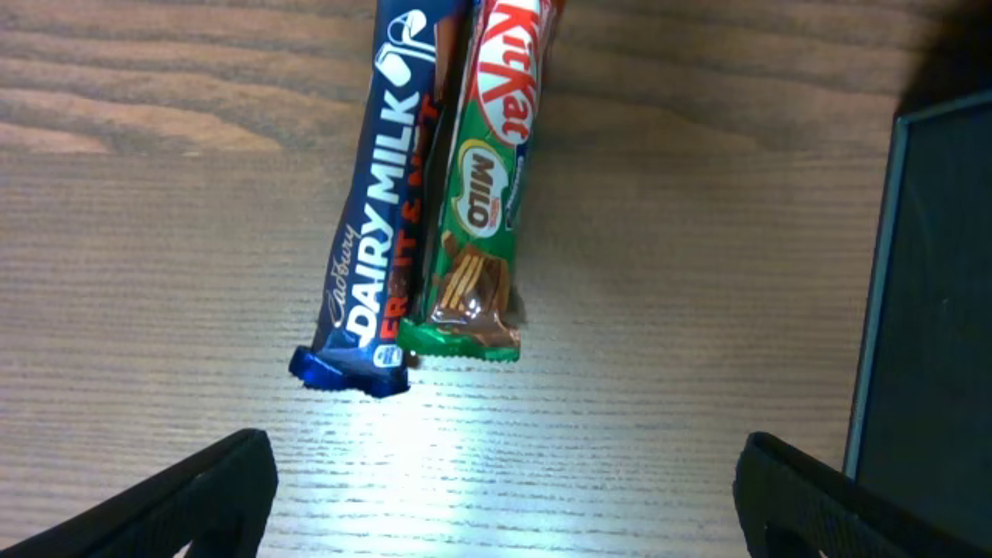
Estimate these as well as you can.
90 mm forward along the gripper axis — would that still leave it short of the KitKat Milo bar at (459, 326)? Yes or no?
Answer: no
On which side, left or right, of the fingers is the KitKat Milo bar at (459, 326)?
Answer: left
